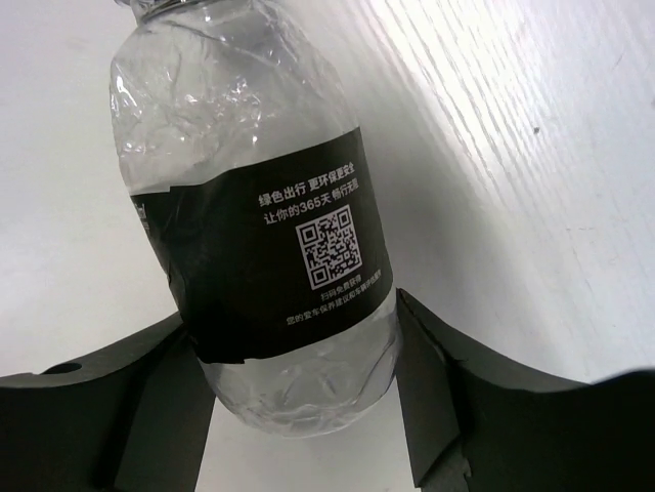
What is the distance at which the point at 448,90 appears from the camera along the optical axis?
0.472 ft

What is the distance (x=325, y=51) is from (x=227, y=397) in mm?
122

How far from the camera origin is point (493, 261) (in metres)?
0.162

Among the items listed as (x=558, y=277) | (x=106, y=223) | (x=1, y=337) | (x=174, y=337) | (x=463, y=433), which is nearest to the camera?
(x=463, y=433)

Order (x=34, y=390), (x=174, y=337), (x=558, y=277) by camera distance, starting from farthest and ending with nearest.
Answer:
(x=558, y=277)
(x=174, y=337)
(x=34, y=390)

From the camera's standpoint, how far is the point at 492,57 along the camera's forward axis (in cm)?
13.8

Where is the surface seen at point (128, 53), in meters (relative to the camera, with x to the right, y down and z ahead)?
(-0.048, -0.047, 0.095)

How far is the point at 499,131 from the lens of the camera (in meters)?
0.146

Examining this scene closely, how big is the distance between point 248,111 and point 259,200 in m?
0.020

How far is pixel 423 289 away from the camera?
17.1 centimetres

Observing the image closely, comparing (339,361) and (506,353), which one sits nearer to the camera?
(339,361)

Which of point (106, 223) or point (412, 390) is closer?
point (412, 390)

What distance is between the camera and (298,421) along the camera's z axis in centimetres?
11.2

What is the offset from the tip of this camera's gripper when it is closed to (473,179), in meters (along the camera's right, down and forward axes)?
(0.062, -0.044, 0.003)

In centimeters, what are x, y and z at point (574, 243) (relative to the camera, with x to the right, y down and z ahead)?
(9.6, -0.3, 15.4)

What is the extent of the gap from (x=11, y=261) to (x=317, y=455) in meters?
0.189

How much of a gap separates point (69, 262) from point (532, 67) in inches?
8.69

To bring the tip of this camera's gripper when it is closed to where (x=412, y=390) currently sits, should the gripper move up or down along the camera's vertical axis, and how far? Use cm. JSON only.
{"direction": "down", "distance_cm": 2.3}

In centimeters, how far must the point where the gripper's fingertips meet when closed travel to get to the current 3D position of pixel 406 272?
4.5

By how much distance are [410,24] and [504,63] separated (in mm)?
35

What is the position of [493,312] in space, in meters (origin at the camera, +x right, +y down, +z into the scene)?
(0.070, 0.025, 0.169)

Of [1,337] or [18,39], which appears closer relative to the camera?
[18,39]

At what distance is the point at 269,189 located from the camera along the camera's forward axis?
91 millimetres

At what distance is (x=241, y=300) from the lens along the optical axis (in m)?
0.097

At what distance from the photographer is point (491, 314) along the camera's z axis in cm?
17.0

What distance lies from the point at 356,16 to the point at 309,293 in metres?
0.103

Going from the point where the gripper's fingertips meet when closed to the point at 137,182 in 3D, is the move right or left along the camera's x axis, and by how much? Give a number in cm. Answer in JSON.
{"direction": "left", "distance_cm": 3.9}
